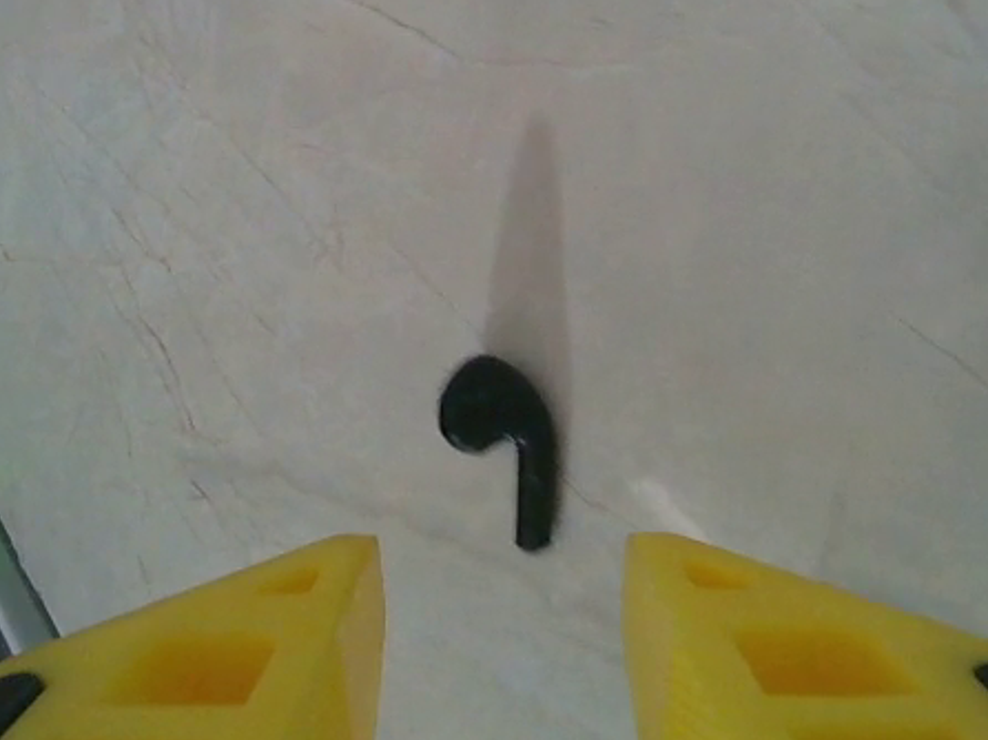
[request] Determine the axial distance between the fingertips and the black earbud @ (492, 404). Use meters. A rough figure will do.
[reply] 0.04 m
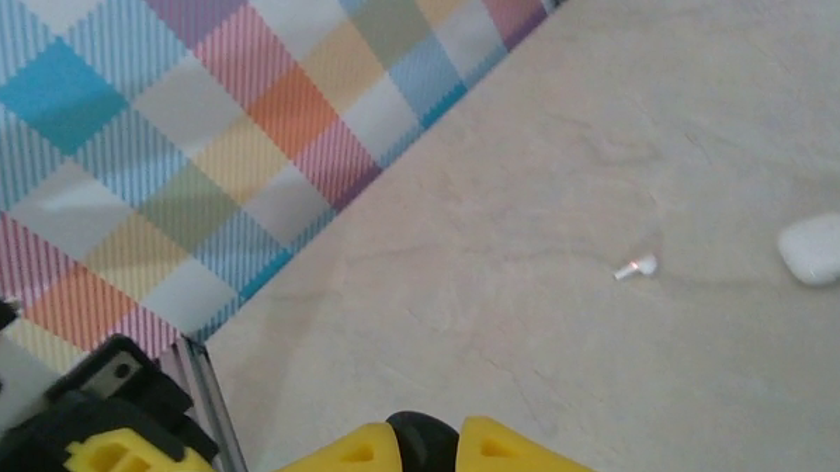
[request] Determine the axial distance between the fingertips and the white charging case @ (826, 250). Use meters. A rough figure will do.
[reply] 0.24 m
